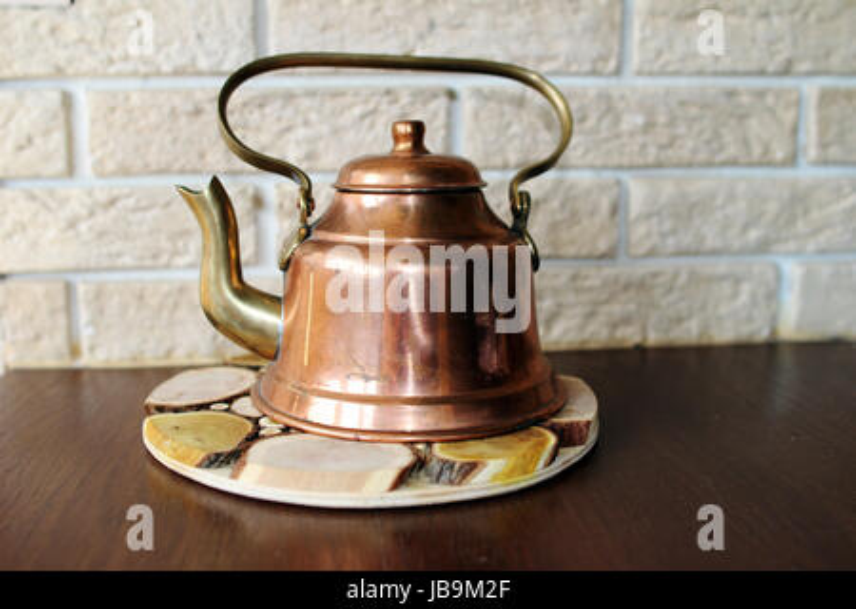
* **the brick located at x=253, y=122 depth:** 77.7 centimetres.
* **measured depth of the kettle spout:** 65.3 centimetres.
* **measured depth of the copper teapot:** 60.2 centimetres.
* **the kettle lid camera depth:** 60.9 centimetres.
* **distance camera to the spot at x=141, y=259:** 79.1 centimetres.
* **distant one of the brass handle, the round trivet:** The brass handle.
* **sensor-to-spot at x=642, y=478 distance:** 58.1 centimetres.
* **camera depth of the spot at x=733, y=69:** 81.3 centimetres.
